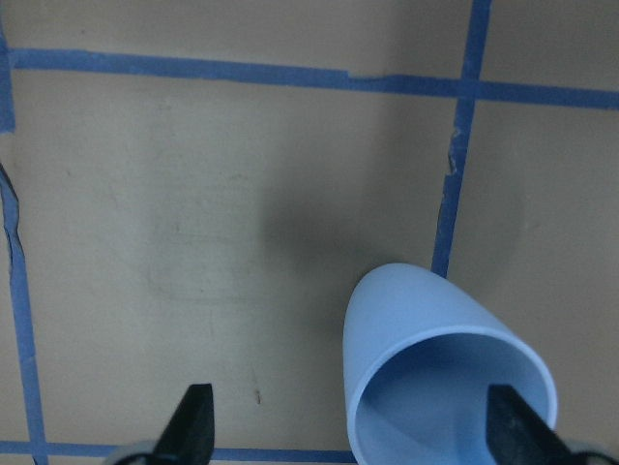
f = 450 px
From where the picture was taken, the spot at 15,220 is about 9.7 in away.
Measured from the camera, the spot at 590,104 is 9.5 in away.
The picture puts the spot at 410,118 at a depth of 9.4 in.
Looking through the camera, the spot at 111,232 is about 9.8 in away.
The picture puts the spot at 585,288 at a depth of 10.7 in.
Along the camera's viewing axis, the spot at 438,221 is 10.1 in out.
In this image, the depth of the spot at 109,354 is roughly 10.7 in.
